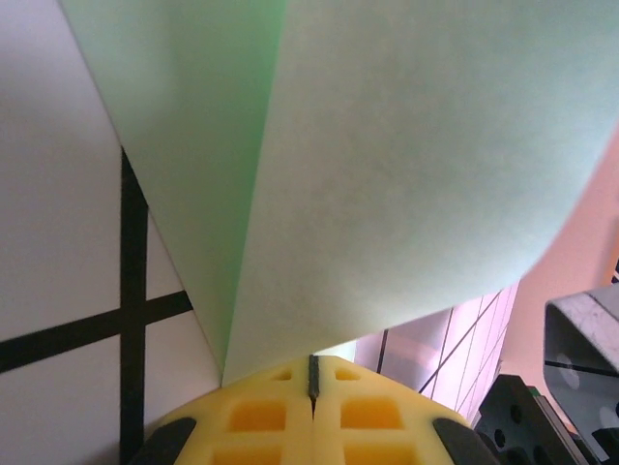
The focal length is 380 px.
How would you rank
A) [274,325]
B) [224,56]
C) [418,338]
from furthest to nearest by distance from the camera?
[418,338]
[274,325]
[224,56]

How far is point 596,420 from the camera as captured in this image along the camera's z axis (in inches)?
4.31

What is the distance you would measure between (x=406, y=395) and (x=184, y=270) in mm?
46

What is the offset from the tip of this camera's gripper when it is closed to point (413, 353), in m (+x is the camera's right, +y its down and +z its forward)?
(0.050, 0.023, 0.090)

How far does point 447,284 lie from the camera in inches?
3.15

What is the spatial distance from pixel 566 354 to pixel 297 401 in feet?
0.294

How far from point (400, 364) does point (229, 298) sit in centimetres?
12.4

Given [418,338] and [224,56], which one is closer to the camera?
[224,56]

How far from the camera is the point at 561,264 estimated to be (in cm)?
57.7

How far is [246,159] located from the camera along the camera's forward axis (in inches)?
2.59

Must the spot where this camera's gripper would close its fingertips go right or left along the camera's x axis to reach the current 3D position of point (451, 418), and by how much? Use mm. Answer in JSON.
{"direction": "right", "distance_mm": 23}

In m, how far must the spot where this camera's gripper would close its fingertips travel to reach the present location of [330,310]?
0.025

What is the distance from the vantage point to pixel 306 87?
6.2 cm

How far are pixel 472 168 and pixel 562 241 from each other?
24.16 inches

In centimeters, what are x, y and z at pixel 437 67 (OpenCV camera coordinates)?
(2.2, -2.8, 6.3)

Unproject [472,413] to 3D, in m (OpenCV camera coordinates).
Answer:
(0.203, 0.220, 0.468)

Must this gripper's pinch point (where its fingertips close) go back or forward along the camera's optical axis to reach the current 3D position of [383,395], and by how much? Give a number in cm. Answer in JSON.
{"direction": "back", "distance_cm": 2.2}

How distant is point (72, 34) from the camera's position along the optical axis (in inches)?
1.62

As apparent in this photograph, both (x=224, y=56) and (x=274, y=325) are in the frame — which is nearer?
(x=224, y=56)

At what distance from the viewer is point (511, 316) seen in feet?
2.050

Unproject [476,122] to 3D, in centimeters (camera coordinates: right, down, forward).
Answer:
(3.0, -2.0, 6.7)

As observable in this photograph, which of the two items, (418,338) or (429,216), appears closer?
(429,216)

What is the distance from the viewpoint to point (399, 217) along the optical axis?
72 millimetres

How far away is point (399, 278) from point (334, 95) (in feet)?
0.124

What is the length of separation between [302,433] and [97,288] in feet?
0.124

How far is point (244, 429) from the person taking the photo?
71 mm

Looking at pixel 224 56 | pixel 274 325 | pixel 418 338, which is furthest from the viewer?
pixel 418 338
